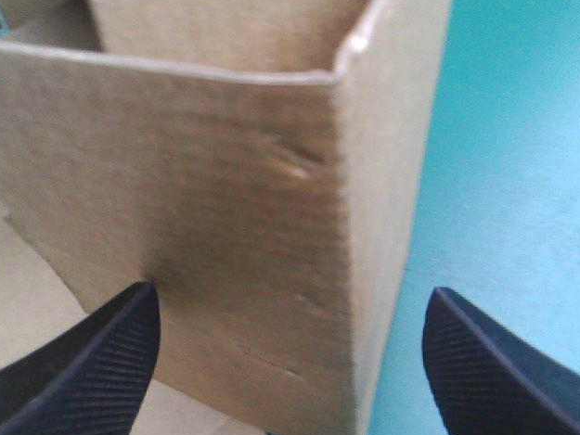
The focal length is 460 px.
How far off is the spot at pixel x=59, y=93 from whoever took this picture? Answer in a sentence.
Answer:
From the look of it, the spot at pixel x=59, y=93 is 8.0 cm from the camera.
Is the separation between the spot at pixel x=372, y=400 and the camera under 11 cm? Reply YES or NO.
Answer:
NO
please estimate depth for the spot at pixel x=528, y=19
Answer in a sentence.
Answer:
The z-distance from the camera to the spot at pixel x=528, y=19 is 31.6 cm.
Please report the distance between the lens and the spot at pixel x=576, y=132. Answer in a sentence.
Answer:
The camera is separated from the spot at pixel x=576, y=132 by 25.9 cm.
Does the spot at pixel x=41, y=106 lie beyond 5.7 cm of the camera? Reply YES or NO.
Answer:
YES
